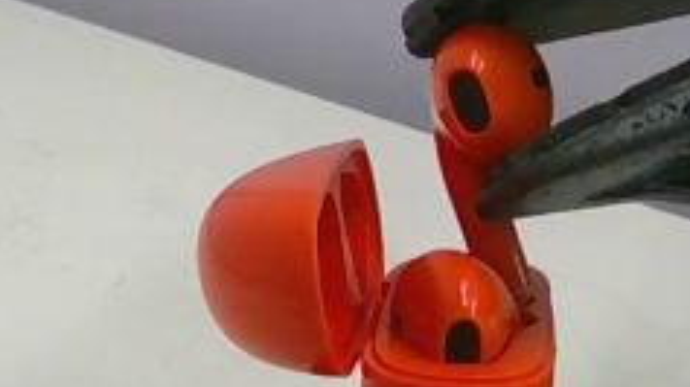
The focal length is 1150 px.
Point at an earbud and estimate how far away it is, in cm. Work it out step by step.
Pixel: (452, 309)
Edge pixels: (388, 306), (513, 306)
Size in pixels = 513 - 388 = 125 px
Actual size ≈ 1.3 cm
Distance from the camera = focal length · actual size / size in pixels = 1150 · 1.3 / 125 = 12.0 cm
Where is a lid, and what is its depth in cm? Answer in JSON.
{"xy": [292, 251], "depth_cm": 11.3}
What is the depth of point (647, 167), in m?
0.129
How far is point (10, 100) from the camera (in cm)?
67.6
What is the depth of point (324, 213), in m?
0.119
